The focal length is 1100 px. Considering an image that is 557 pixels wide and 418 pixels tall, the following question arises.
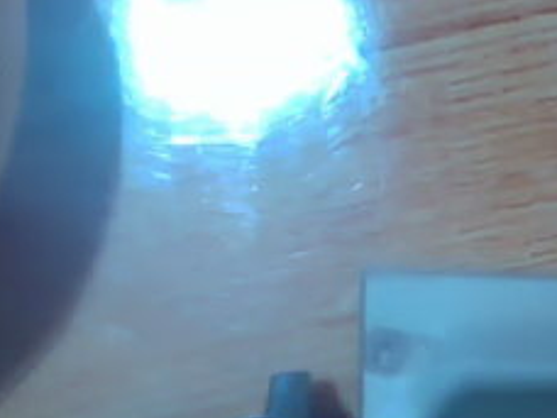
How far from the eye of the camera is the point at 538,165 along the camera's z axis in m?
0.24

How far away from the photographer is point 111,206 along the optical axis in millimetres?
241

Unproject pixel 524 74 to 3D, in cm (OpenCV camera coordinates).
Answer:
(5.3, -2.9, 23.7)

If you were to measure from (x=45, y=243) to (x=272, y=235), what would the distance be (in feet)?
0.16

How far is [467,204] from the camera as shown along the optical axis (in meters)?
0.24

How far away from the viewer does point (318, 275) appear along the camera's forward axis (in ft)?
0.78

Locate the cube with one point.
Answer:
(509, 358)

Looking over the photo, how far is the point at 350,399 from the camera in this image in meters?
0.24

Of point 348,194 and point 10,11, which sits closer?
point 10,11

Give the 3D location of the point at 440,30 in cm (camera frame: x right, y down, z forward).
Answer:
(3.5, -3.9, 23.8)

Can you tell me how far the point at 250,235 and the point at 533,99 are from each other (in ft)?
0.22

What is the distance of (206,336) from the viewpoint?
240mm

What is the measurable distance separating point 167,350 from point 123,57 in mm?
64

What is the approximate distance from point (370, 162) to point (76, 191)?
6.4cm

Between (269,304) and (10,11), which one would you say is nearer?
(10,11)

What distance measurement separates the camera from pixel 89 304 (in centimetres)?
24.1

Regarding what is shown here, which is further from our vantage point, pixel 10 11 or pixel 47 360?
pixel 47 360

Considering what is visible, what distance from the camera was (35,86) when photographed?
0.24 m
